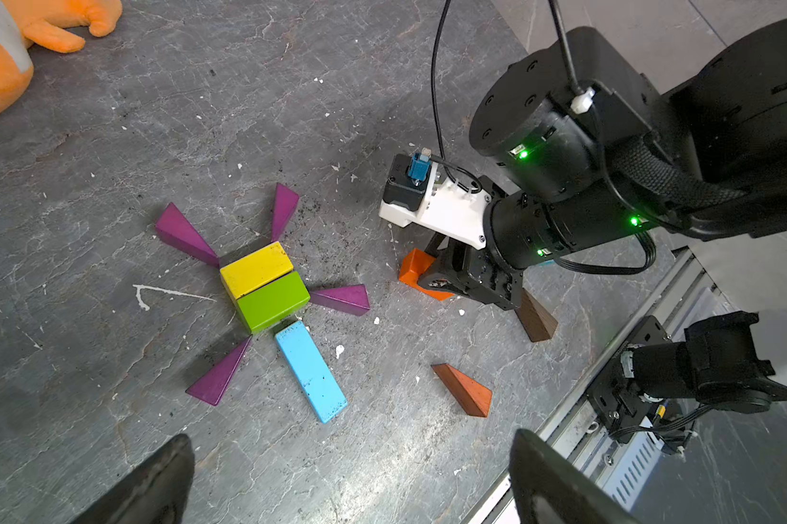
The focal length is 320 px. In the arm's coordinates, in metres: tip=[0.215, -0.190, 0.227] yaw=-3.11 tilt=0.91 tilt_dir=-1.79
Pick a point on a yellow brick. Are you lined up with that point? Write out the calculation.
Yellow brick: pixel (265, 265)
Going straight down, the gripper lands at: (277, 430)
Offset right in the picture ≈ -0.025 m
Offset up in the picture ≈ 0.131 m
Picture right, in the arm's axes = (cos(yaw), sin(yaw)) = (cos(-3.11), sin(-3.11)) = (-1.000, -0.032)
Picture up, in the arm's axes = (-sin(yaw), cos(yaw)) = (0.032, -1.000)
Move = offset right · picture right + offset up · picture up = -0.025 · (-1.000, -0.032) + 0.131 · (0.032, -1.000) = (0.029, -0.130) m
New position = tip + move = (0.215, -0.190) + (0.029, -0.130) = (0.244, -0.320) m
Distance to move = √(0.029² + (-0.130)²) = 0.133 m
Lined up (within 0.02 m)? 0.133 ≥ 0.02, so no
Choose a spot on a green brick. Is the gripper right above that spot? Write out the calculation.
Green brick: pixel (278, 298)
Going straight down, the gripper lands at: (277, 430)
Offset right in the picture ≈ -0.011 m
Offset up in the picture ≈ 0.102 m
Picture right, in the arm's axes = (cos(yaw), sin(yaw)) = (cos(-3.11), sin(-3.11)) = (-1.000, -0.032)
Picture up, in the arm's axes = (-sin(yaw), cos(yaw)) = (0.032, -1.000)
Move = offset right · picture right + offset up · picture up = -0.011 · (-1.000, -0.032) + 0.102 · (0.032, -1.000) = (0.014, -0.102) m
New position = tip + move = (0.215, -0.190) + (0.014, -0.102) = (0.229, -0.292) m
Distance to move = √(0.014² + (-0.102)²) = 0.103 m
Lined up (within 0.02 m)? 0.103 ≥ 0.02, so no
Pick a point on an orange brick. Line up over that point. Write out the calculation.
Orange brick: pixel (418, 260)
Going straight down, the gripper lands at: (277, 430)
Offset right in the picture ≈ 0.136 m
Offset up in the picture ≈ 0.160 m
Picture right, in the arm's axes = (cos(yaw), sin(yaw)) = (cos(-3.11), sin(-3.11)) = (-1.000, -0.032)
Picture up, in the arm's axes = (-sin(yaw), cos(yaw)) = (0.032, -1.000)
Move = offset right · picture right + offset up · picture up = 0.136 · (-1.000, -0.032) + 0.160 · (0.032, -1.000) = (-0.131, -0.164) m
New position = tip + move = (0.215, -0.190) + (-0.131, -0.164) = (0.084, -0.354) m
Distance to move = √((-0.131)² + (-0.164)²) = 0.210 m
Lined up before the move (within 0.02 m)? 0.210 ≥ 0.02, so no
